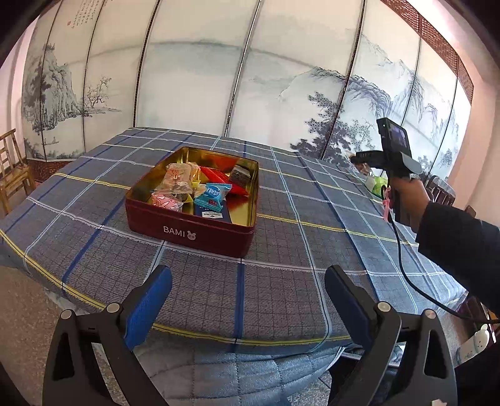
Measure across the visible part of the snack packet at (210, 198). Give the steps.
Physical size ≈ 4.3 cm
Edges: (206, 208), (217, 183)
Size in the image = √((217 − 206)² + (208 − 183)²) = 27 px
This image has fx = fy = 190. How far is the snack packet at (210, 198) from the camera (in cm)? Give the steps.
Depth = focal length × physical size / size in the image = 190 × 4.3 / 27 = 30.3 cm
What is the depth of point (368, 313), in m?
0.061
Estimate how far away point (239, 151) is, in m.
0.607
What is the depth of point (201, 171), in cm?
37.8
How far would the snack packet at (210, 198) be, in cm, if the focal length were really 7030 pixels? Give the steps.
Depth = focal length × physical size / size in the image = 7030 × 4.3 / 27 = 1119.6 cm
